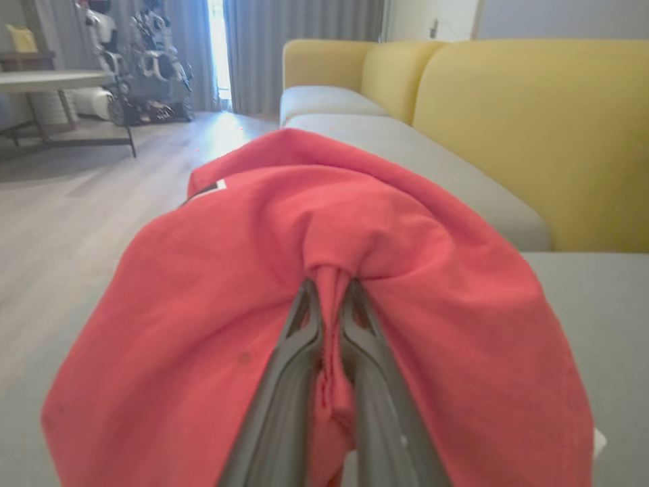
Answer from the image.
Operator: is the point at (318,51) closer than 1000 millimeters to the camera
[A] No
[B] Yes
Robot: [A] No
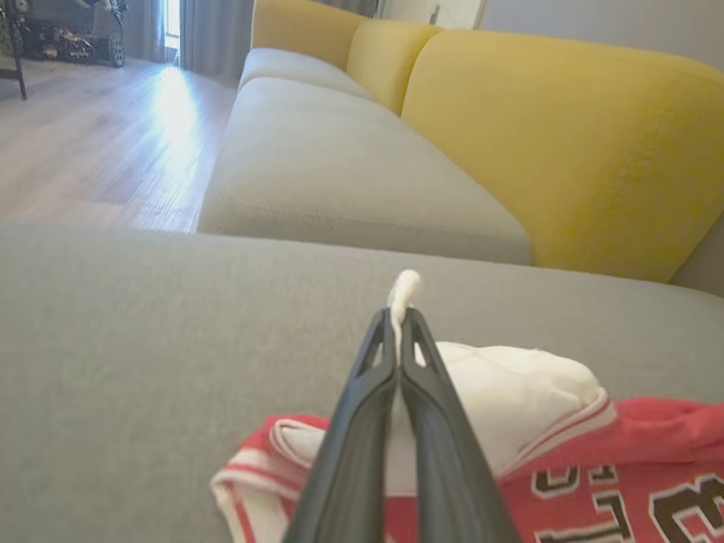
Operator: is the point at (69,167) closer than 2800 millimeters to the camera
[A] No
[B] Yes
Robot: [B] Yes
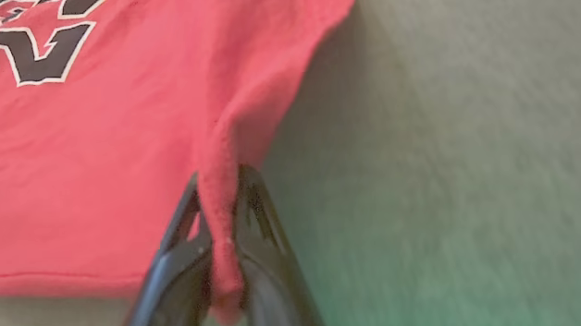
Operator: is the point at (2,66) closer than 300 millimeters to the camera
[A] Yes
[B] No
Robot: [A] Yes
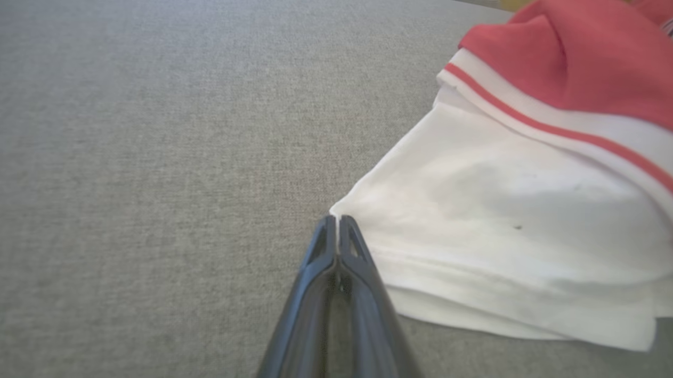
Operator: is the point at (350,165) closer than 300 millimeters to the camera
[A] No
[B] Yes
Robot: [B] Yes
